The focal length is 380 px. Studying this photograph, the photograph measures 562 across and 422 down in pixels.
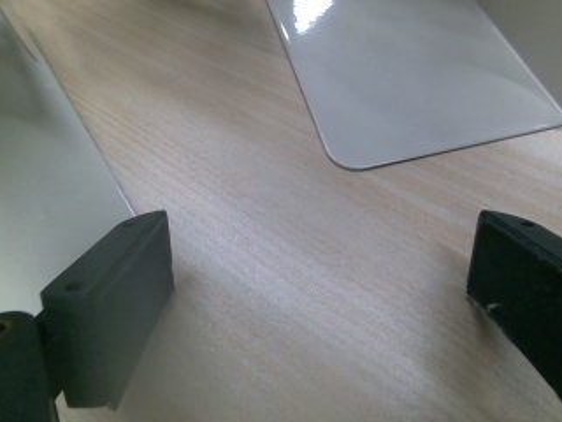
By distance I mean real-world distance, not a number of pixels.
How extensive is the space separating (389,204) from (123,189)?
0.081 meters

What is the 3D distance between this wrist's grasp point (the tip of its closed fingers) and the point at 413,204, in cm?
3.1

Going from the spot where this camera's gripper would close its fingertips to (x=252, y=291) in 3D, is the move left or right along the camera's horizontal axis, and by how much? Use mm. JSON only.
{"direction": "left", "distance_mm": 18}

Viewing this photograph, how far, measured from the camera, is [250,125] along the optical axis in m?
0.129

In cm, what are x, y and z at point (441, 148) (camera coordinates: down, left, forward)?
(-2.0, -5.2, 12.3)

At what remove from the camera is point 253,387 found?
0.298 feet

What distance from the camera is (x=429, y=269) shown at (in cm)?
10.4

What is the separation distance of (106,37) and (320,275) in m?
0.128

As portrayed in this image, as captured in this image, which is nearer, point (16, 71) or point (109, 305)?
point (109, 305)

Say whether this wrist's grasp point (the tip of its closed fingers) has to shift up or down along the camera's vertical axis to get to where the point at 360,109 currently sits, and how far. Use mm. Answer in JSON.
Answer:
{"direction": "up", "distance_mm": 41}

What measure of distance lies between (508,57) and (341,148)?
0.080 m

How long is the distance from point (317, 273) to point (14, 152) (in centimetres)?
10.6

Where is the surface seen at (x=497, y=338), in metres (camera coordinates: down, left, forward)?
(0.032, -0.055, 0.095)

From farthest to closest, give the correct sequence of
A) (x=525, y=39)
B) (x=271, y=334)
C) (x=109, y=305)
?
(x=525, y=39), (x=271, y=334), (x=109, y=305)

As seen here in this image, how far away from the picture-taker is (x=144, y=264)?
75 mm

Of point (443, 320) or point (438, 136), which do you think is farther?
point (438, 136)

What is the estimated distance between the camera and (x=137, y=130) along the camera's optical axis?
0.129m

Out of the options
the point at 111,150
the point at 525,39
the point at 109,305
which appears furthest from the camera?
the point at 525,39

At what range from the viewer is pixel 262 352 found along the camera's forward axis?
0.310 feet

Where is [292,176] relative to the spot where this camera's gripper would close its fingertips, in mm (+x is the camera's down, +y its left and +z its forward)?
(-17, 7, 7)

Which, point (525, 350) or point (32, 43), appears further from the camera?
point (32, 43)

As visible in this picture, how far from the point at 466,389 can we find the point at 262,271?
0.057 m

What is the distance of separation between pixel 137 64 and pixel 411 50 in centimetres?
10.5

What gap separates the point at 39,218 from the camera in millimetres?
113

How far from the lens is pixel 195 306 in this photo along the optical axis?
10.0 cm

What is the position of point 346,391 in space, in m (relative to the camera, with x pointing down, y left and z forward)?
(0.043, -0.016, 0.090)

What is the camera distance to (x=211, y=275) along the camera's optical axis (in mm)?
104
